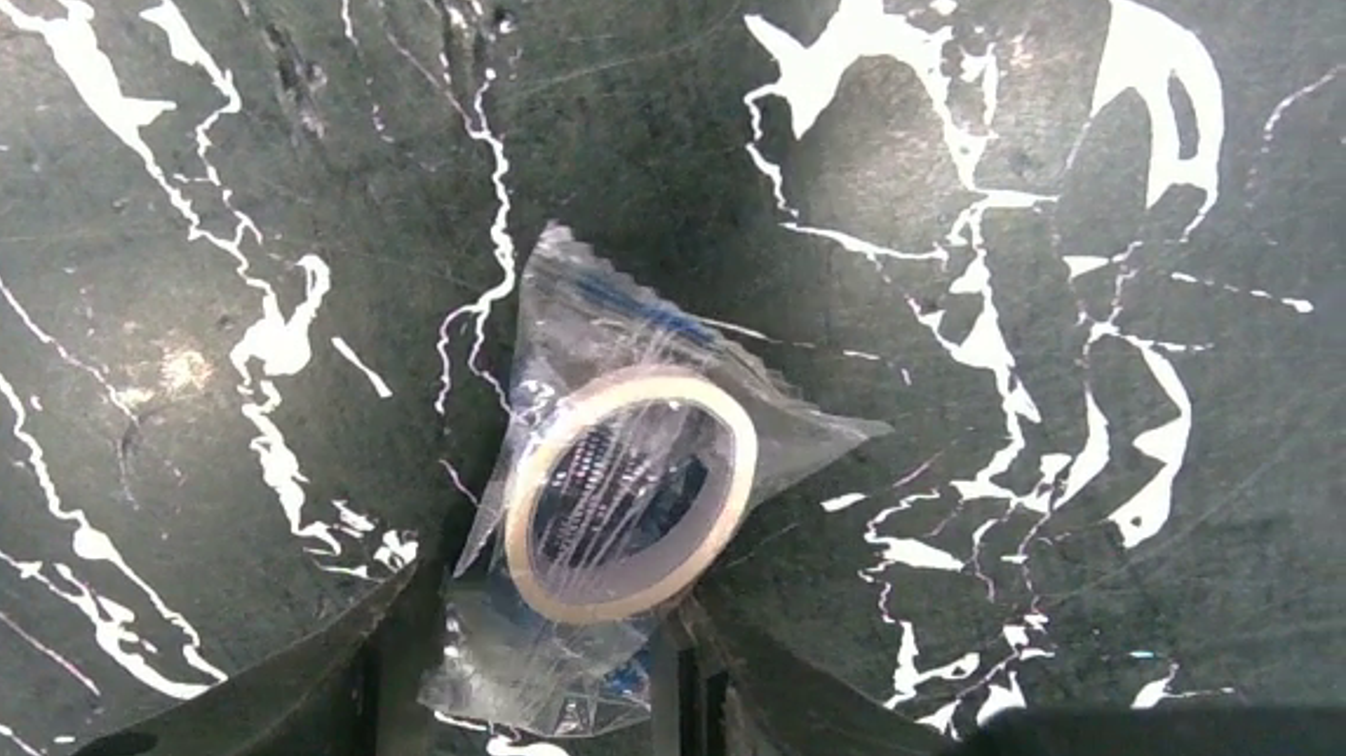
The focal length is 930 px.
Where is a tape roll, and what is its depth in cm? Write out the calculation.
Pixel: (637, 581)
Endpoints: (538, 612), (714, 383)
Apparent size = √((714 − 538)² + (612 − 383)²) = 289 px
Actual size ≈ 4.3 cm
Distance from the camera = focal length × actual size / apparent size = 930 × 4.3 / 289 = 13.8 cm
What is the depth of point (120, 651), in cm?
17.1
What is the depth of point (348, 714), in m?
0.087
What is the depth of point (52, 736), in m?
0.187
